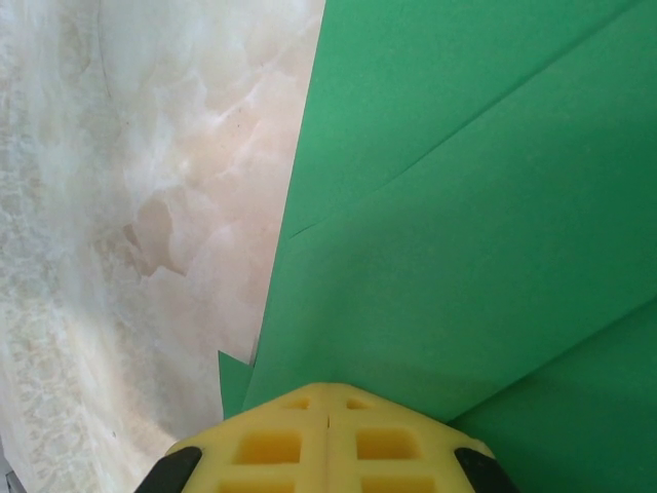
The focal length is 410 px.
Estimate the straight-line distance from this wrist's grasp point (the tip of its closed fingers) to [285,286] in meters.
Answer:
0.029

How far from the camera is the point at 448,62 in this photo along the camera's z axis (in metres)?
0.064

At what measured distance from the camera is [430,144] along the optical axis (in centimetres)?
6.8

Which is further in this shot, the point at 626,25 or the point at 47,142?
the point at 47,142

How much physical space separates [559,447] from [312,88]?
78 mm

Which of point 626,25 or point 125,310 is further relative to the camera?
point 125,310

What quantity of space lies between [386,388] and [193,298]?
0.075 meters

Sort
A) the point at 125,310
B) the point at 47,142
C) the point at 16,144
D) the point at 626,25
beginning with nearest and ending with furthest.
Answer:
the point at 626,25
the point at 125,310
the point at 47,142
the point at 16,144

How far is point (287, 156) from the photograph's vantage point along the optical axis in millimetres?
92

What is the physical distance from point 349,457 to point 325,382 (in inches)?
1.14

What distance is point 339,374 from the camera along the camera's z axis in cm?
9.0

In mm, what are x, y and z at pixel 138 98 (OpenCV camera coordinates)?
(-64, -51, 133)

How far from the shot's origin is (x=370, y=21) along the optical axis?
0.235 ft

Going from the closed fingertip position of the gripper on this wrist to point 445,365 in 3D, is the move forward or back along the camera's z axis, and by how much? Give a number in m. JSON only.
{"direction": "back", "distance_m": 0.021}

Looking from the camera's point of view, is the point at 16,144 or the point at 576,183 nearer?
the point at 576,183

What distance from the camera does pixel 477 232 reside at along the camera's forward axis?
65 millimetres

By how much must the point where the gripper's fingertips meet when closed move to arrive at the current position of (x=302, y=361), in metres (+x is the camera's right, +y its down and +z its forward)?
(-0.007, -0.009, 0.003)

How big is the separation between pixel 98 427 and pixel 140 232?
0.145 m

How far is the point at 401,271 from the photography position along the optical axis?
0.075 metres

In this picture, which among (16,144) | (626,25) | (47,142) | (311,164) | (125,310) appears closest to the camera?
(626,25)

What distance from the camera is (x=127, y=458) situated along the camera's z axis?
20.0 cm

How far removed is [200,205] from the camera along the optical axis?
119 millimetres

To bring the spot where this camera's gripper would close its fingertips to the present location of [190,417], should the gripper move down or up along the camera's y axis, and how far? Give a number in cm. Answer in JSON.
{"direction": "down", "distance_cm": 2.6}

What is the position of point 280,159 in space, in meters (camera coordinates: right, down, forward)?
(-0.011, -0.021, 0.094)

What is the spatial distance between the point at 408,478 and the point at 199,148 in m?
0.097

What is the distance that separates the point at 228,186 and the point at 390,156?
0.171ft

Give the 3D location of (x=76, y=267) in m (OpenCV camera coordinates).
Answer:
(-0.129, 0.009, 0.204)
